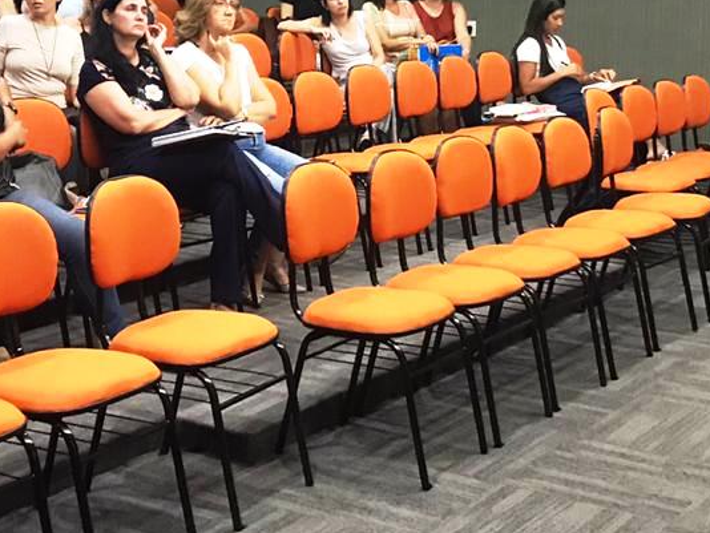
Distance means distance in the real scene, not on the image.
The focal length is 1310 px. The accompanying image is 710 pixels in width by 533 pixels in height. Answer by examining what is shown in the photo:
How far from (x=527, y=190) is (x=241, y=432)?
1605mm

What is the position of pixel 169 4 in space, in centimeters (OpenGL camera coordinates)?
(-137, 194, -961)

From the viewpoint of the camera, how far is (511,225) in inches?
261

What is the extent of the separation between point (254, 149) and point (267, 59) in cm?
230

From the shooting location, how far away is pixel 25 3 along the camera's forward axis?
17.6 ft

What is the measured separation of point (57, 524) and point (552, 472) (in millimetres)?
1344

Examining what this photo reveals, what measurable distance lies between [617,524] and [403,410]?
1.01 metres

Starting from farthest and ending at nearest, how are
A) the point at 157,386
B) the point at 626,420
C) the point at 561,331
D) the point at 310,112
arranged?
the point at 310,112 > the point at 561,331 > the point at 626,420 > the point at 157,386

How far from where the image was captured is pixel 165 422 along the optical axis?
3414mm

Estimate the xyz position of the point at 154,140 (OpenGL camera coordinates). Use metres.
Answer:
(-0.70, 0.45, -4.61)

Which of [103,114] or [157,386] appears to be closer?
[157,386]

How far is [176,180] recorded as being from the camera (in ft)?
15.4

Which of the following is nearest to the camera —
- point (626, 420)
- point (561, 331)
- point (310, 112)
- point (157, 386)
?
point (157, 386)

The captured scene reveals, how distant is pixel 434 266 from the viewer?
13.7 feet

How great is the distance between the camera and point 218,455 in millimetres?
3684

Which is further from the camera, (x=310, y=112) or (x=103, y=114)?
(x=310, y=112)

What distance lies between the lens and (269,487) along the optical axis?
3.61 metres

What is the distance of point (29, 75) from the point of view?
17.4ft

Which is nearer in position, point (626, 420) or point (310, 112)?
point (626, 420)

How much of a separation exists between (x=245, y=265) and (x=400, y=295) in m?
1.07

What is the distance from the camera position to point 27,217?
3294 millimetres

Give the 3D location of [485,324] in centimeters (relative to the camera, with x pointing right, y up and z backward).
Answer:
(46, -20, -464)

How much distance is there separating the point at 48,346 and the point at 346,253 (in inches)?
67.9
